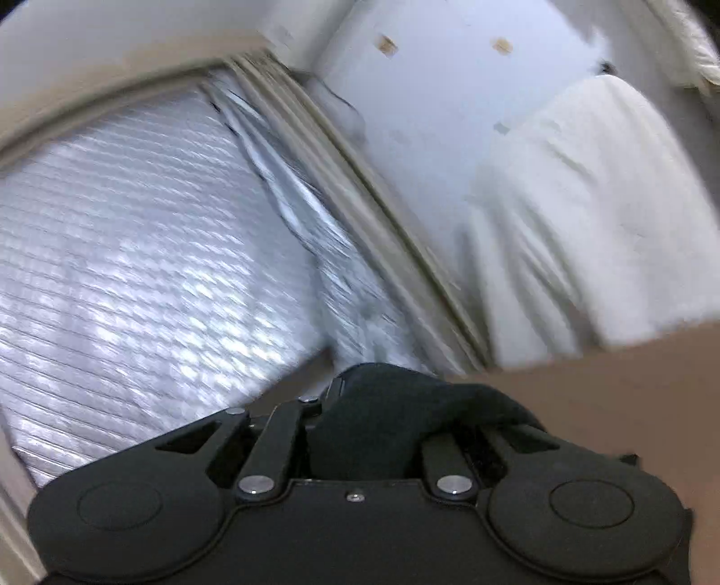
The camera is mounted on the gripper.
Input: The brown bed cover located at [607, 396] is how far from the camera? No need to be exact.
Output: ~0.47 m
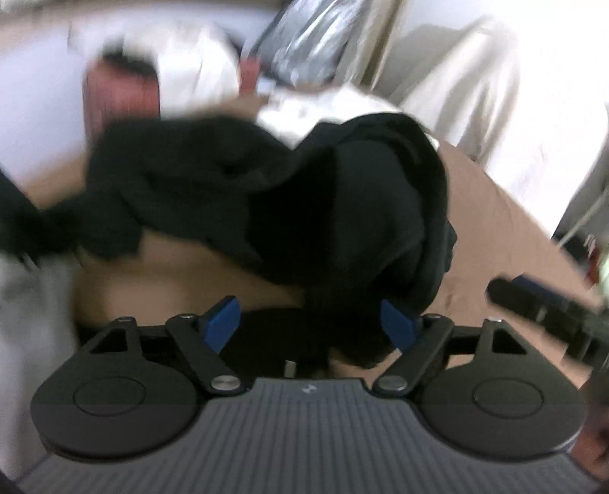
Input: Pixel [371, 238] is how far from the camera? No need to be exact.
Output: ~0.24 m
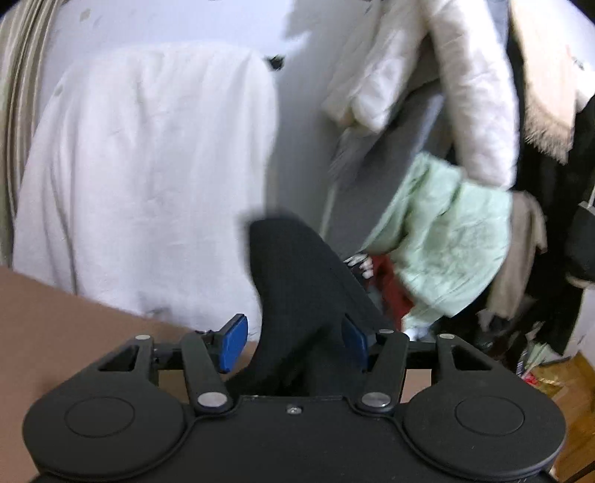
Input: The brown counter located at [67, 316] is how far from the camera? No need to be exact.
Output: ~0.38 m
